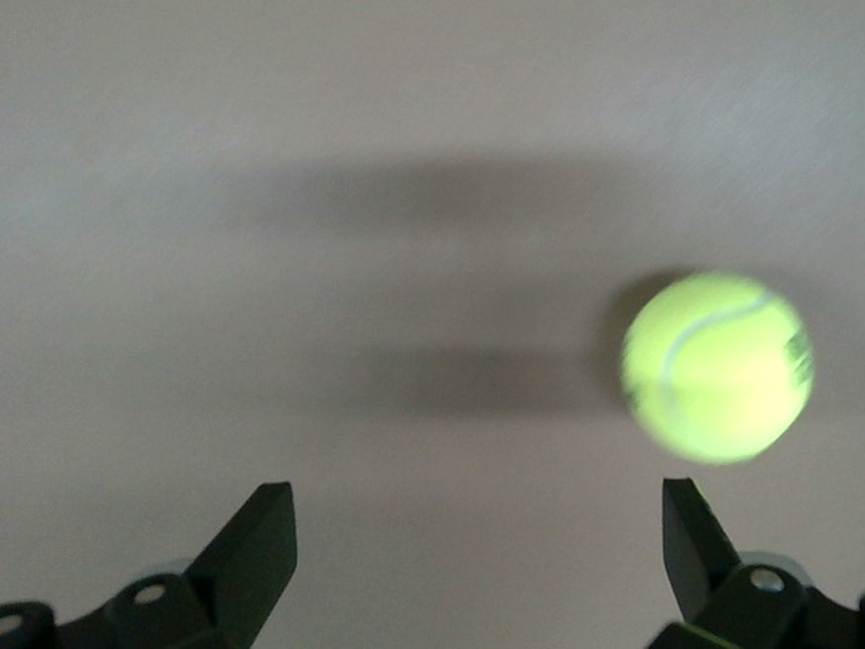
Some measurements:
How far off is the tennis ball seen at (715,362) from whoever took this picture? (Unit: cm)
21.9
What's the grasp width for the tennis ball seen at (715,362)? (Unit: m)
0.067
